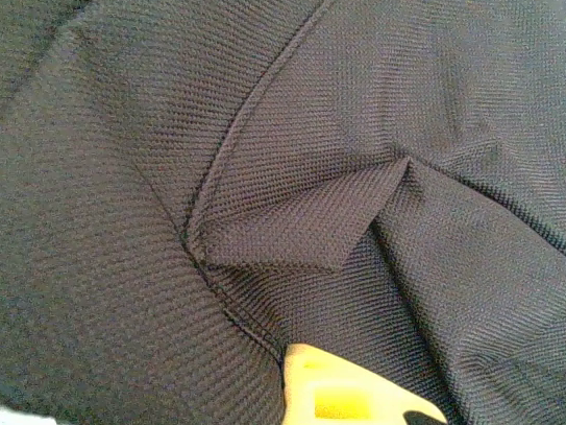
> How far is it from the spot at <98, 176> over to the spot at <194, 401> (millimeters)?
It's about 40 mm.
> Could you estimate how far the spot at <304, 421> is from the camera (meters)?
It's about 0.061 m away.
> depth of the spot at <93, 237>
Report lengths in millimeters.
Close to 64 mm.
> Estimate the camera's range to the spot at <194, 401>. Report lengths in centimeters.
Maybe 6.1 cm.
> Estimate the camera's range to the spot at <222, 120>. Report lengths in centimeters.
Depth: 10.6 cm.
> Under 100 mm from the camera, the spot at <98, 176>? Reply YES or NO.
YES.
